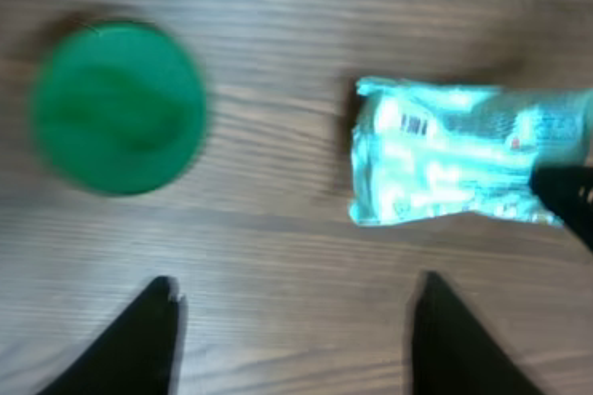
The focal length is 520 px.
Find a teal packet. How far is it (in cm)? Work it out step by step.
Pixel: (454, 143)
Edge pixels: (352, 150), (580, 163)
Size in the image = sqrt((580 - 352)**2 + (163 - 150)**2) = 228 px
Physical size ~ 11.3 cm
Distance = focal length * physical size / size in the image = 520 * 11.3 / 228 = 25.8 cm
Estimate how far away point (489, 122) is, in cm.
26.4
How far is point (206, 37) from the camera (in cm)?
27.5
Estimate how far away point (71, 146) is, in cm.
18.8
